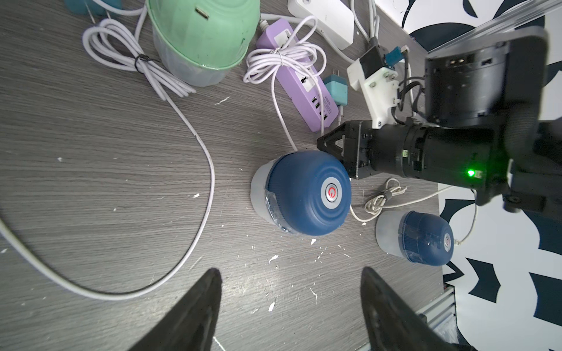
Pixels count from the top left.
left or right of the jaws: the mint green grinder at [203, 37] left
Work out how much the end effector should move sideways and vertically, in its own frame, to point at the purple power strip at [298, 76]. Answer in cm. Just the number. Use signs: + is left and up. [-1.8, 7.1]
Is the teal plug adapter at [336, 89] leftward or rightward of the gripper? right
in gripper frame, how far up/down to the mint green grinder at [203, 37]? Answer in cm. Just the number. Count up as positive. 10.5
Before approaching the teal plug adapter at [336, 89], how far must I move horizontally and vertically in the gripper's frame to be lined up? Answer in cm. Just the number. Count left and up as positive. [-8.6, 5.0]
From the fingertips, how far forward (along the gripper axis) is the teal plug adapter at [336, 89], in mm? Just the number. 294
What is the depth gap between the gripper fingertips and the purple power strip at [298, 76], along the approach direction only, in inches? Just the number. 9.9
